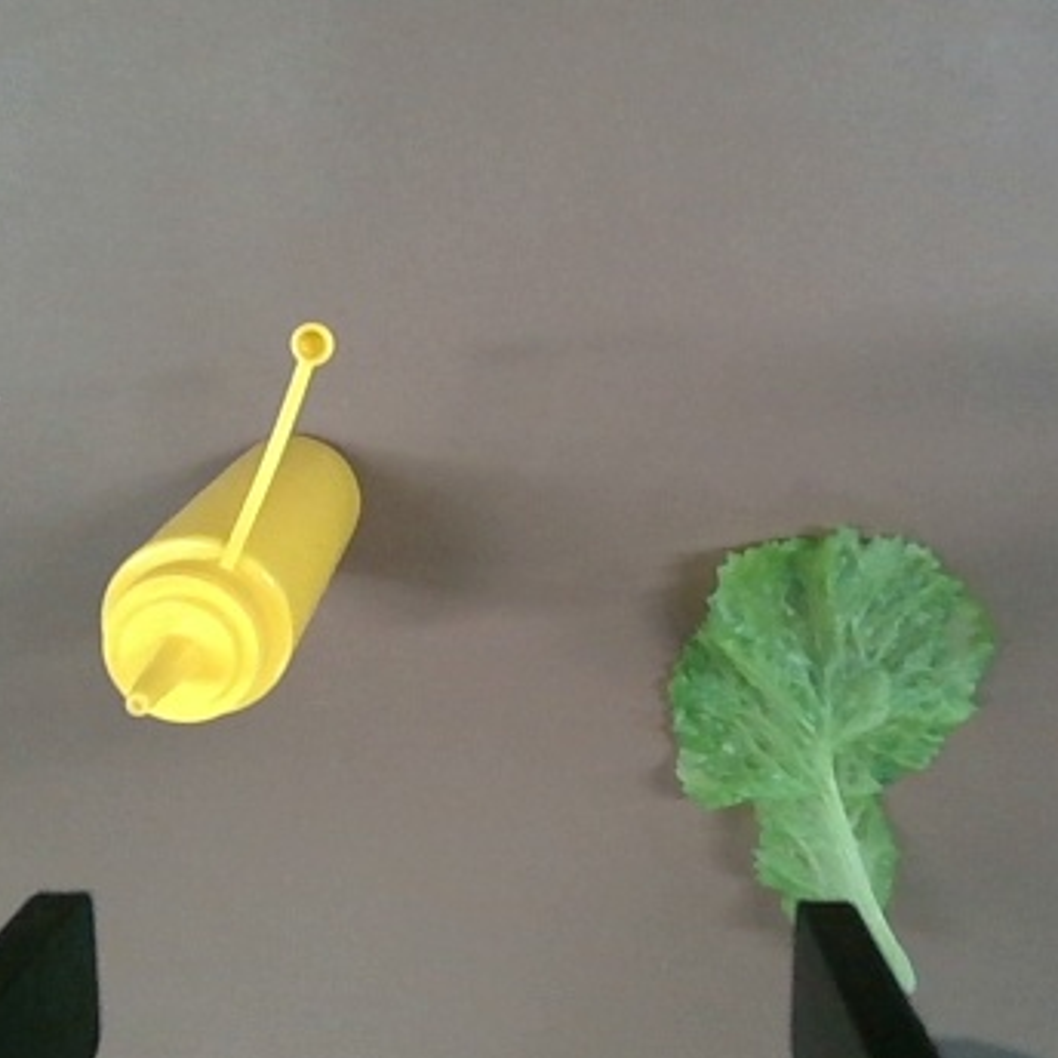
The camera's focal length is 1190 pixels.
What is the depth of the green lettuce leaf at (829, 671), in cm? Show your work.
Actual size ≈ 13.8 cm
Edge pixels: (777, 891), (862, 535)
Apparent size = sqrt((862 - 777)^2 + (891 - 535)^2) = 366 px
Distance from the camera = focal length * actual size / apparent size = 1190 * 13.8 / 366 = 44.9 cm
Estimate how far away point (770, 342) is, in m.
0.42
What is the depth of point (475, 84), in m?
0.40
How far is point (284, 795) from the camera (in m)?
0.46
